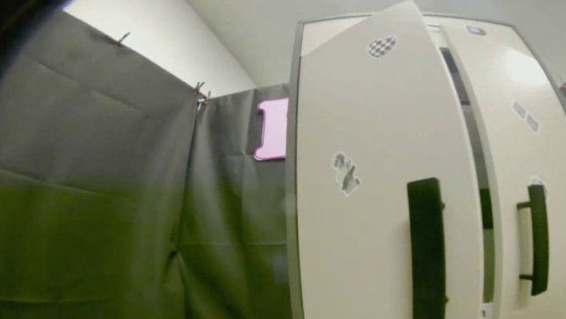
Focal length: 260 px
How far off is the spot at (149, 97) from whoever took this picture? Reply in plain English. Somewhere near 106.3 cm.
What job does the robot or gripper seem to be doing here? It seems to be opening or closing the cabinet doors.
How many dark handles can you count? Two dark handles.
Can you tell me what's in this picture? A pale cabinet with stickers on its slightly open doors and dark handles stands beside a dark, creased curtain-like sheet, with a pink object partly visible behind it.
